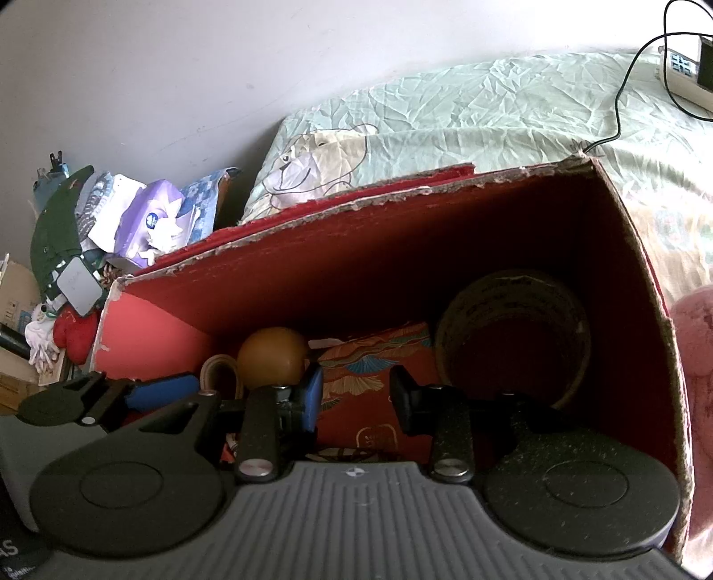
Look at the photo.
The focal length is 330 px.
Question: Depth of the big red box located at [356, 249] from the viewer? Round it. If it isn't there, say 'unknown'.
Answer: 16 cm.

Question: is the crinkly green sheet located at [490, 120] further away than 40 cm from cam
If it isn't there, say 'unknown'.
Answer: No.

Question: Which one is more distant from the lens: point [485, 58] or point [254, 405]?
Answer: Point [485, 58].

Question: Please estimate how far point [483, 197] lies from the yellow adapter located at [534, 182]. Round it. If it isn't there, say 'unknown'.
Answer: unknown

